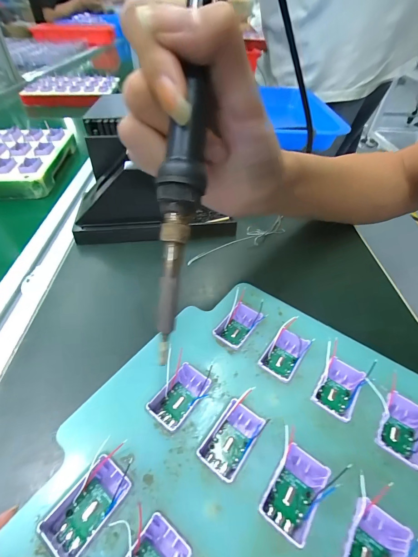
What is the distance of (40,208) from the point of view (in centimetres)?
35.4

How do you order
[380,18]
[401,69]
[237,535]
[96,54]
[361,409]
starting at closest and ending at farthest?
[237,535]
[361,409]
[380,18]
[401,69]
[96,54]

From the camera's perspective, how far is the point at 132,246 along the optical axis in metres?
0.28

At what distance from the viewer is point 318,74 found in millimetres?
590

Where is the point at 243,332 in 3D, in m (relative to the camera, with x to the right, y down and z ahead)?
(0.023, 0.035, 0.177)

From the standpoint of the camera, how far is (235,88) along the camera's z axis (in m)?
0.12

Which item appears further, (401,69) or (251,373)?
(401,69)

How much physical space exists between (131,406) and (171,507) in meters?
0.04

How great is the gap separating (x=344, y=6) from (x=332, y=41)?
0.181 ft

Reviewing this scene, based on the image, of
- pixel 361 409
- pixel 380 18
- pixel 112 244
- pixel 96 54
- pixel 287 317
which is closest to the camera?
pixel 361 409

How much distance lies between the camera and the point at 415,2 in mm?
544

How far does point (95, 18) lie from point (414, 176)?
2083 mm

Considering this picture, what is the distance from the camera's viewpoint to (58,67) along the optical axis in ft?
3.08

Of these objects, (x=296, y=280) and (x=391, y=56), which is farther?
(x=391, y=56)

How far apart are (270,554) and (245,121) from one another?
18.1 centimetres

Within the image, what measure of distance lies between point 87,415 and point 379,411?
14.6cm

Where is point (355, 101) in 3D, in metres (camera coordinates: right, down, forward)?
(0.343, -0.412, 0.636)

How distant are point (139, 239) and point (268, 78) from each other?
1285 mm

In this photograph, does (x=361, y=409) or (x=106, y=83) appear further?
(x=106, y=83)

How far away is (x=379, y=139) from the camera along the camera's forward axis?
2293 mm

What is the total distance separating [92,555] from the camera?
9.9 centimetres

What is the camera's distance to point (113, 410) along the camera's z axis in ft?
0.44

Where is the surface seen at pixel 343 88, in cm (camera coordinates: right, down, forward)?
(29.2, -41.2, 59.1)
